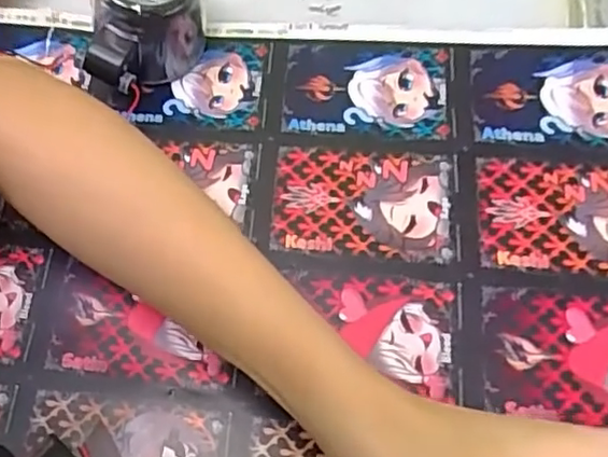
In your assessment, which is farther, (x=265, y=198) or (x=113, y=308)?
(x=265, y=198)

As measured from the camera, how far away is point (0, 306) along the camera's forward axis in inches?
10.58

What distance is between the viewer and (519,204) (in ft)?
1.021

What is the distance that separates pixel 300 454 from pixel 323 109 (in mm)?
169

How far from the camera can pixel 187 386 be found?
26.2cm

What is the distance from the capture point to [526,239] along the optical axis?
302mm

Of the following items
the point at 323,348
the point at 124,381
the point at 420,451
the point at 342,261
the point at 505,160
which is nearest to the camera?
the point at 420,451

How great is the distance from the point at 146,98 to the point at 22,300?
4.86 inches

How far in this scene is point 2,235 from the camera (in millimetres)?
286

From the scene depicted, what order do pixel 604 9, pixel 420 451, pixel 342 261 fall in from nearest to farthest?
pixel 420 451
pixel 342 261
pixel 604 9

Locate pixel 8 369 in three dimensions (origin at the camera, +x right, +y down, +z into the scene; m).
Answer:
(-0.127, 0.060, 0.254)

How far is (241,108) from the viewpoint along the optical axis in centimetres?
33.2

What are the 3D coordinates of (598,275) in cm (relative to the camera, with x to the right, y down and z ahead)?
(12.1, 2.2, 29.8)

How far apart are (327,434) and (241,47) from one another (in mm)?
218

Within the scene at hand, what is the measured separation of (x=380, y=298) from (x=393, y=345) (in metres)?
0.022

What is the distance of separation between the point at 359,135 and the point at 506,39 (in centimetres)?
9.4

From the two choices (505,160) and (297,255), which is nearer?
(297,255)

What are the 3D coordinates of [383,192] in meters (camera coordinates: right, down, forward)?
(0.034, -0.015, 0.310)

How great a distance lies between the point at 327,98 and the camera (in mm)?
339

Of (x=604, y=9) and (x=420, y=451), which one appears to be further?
(x=604, y=9)

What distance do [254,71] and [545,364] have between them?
0.644 ft

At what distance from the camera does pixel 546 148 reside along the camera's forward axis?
32.8cm

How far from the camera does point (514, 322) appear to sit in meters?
0.284
